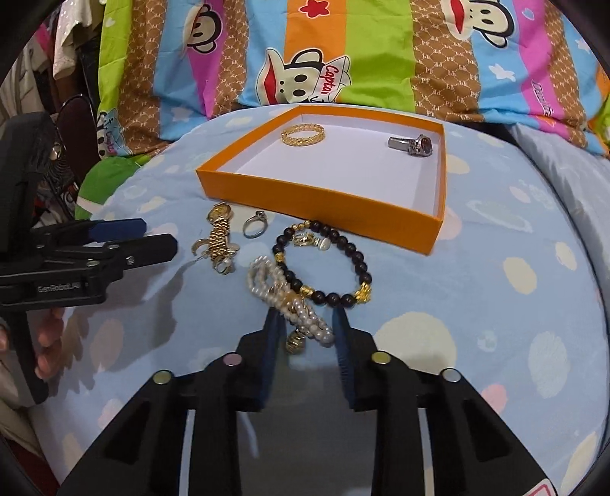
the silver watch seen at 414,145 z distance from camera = 0.223 m.
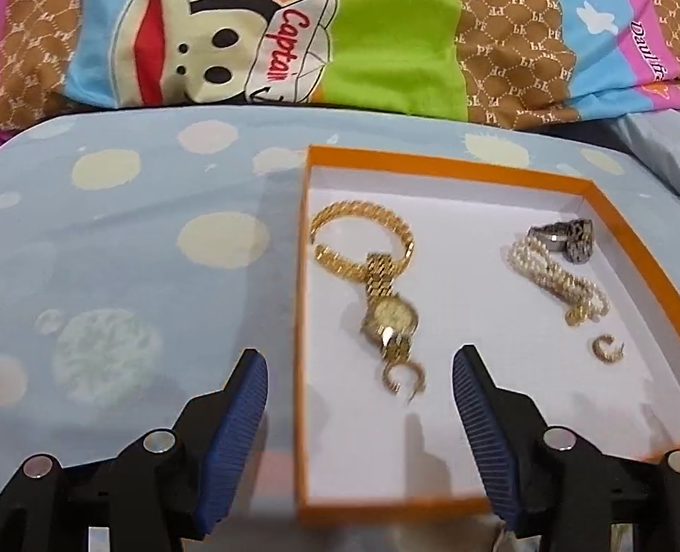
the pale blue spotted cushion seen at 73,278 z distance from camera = 0.194 m.
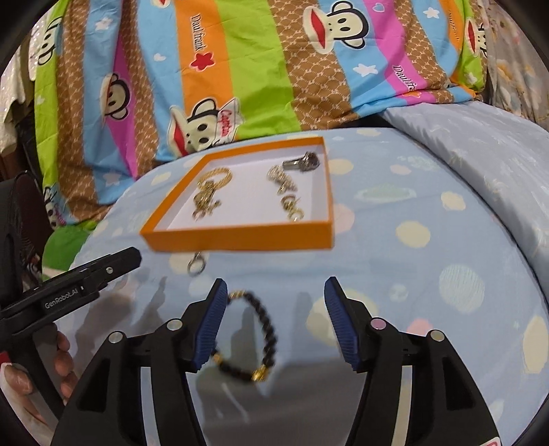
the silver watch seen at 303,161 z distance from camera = 0.287 m.
